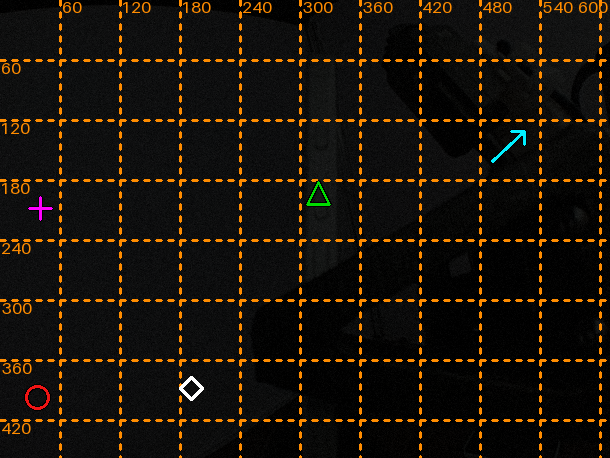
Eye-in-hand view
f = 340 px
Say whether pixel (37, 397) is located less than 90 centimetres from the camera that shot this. Yes
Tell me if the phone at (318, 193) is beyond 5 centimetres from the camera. Yes
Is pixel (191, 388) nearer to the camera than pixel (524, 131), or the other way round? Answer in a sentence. The nearer one is pixel (524, 131).
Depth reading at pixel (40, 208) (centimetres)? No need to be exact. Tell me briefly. Somewhere near 46 centimetres.
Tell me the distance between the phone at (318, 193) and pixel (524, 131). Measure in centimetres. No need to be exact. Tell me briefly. Around 9 centimetres, point to point.
